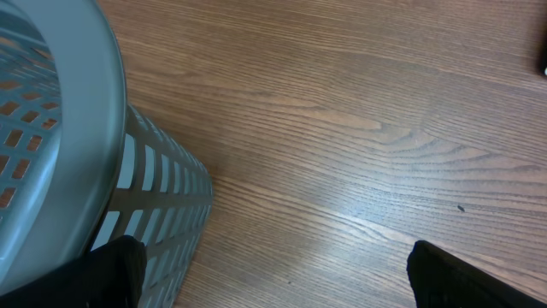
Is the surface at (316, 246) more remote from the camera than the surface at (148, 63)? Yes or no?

No

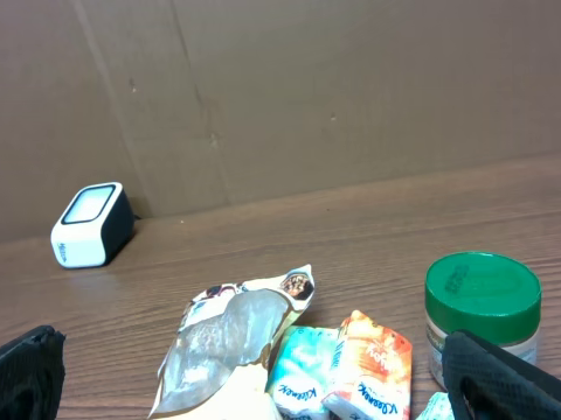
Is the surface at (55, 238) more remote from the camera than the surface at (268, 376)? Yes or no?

Yes

